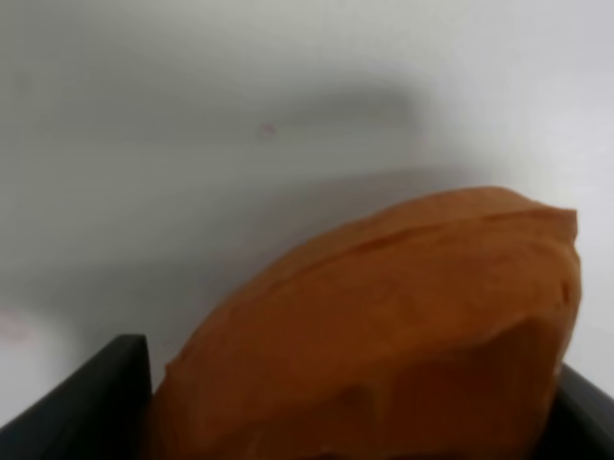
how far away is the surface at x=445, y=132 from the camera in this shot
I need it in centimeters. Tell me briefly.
The z-distance from the camera to the surface at x=445, y=132 is 11.4cm.
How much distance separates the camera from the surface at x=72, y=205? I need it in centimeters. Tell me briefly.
The distance between the lens and the surface at x=72, y=205 is 12.1cm.
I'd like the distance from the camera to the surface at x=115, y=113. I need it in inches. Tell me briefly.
The surface at x=115, y=113 lies at roughly 4.4in from the camera.
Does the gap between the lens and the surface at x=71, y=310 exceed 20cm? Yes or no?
no
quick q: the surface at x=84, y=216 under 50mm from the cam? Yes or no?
no
